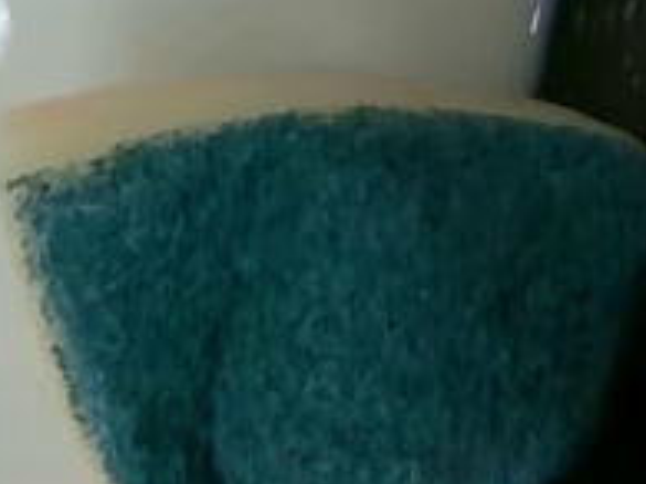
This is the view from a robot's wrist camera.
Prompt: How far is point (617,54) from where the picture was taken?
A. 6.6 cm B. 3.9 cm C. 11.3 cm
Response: C

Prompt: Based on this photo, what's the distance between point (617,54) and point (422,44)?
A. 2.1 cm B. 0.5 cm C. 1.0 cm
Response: A

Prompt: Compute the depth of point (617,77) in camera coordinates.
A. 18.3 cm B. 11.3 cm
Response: B

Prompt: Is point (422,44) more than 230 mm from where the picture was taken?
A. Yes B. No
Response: B

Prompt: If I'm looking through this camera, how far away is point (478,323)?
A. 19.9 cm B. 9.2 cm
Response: B

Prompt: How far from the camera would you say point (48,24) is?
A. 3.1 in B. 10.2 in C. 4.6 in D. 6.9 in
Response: C

